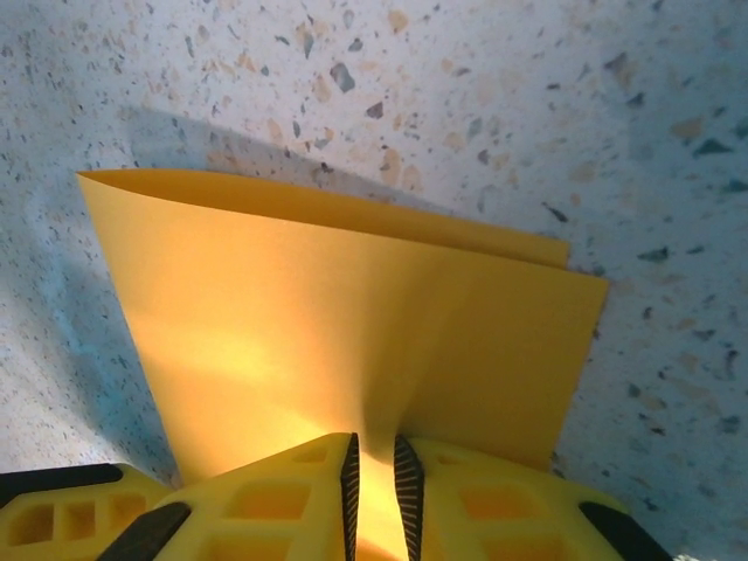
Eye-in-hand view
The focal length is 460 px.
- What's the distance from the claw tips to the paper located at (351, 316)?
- approximately 3.1cm
